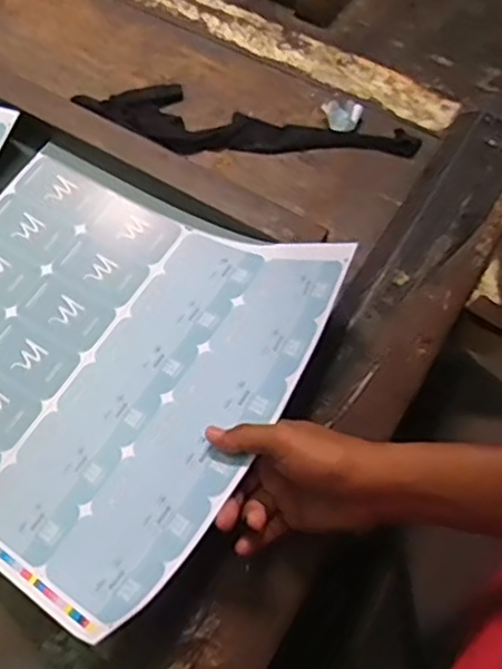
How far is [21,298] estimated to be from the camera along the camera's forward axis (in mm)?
647

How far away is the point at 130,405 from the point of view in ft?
1.886

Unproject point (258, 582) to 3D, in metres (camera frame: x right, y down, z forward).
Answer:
(0.005, 0.193, 0.541)

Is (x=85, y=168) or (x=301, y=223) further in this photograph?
(x=85, y=168)

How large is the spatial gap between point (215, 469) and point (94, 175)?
359mm

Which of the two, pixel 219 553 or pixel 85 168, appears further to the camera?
pixel 85 168

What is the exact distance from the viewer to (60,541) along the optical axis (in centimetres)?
51.8

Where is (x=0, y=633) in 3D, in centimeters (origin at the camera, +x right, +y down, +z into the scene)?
(-19.9, 23.7, 53.6)

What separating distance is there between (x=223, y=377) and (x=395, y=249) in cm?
21.5

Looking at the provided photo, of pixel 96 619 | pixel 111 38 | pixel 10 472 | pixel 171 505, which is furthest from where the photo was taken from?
pixel 111 38

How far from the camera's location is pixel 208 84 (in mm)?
760

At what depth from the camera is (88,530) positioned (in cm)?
51.6

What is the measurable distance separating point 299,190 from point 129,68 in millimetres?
260

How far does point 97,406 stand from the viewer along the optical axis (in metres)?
0.581

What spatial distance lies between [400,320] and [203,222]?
0.212 meters

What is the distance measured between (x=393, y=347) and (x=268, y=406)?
0.478ft

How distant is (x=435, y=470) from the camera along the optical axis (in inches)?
18.81

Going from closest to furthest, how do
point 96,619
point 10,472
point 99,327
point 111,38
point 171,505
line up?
point 96,619 < point 171,505 < point 10,472 < point 99,327 < point 111,38

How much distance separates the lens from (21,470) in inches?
22.31

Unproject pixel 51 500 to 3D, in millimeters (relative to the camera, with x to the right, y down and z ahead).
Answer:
(-161, 134, 544)

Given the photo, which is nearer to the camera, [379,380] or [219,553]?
[219,553]

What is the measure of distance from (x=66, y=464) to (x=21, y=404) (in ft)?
0.263

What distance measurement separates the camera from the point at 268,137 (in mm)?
731
